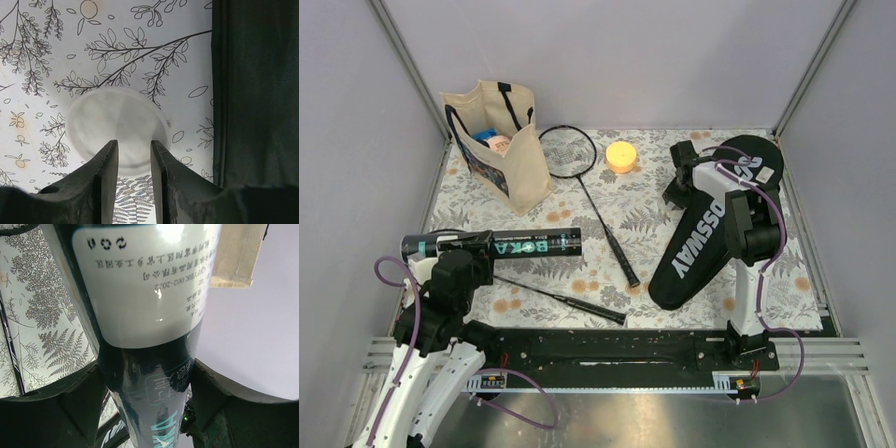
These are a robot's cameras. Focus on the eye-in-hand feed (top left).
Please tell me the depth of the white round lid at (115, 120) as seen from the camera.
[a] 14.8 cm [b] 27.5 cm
[a] 14.8 cm
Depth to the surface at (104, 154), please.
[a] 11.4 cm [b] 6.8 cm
[a] 11.4 cm
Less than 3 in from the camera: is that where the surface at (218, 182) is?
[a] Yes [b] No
[b] No
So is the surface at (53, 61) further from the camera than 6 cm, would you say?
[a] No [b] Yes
[b] Yes
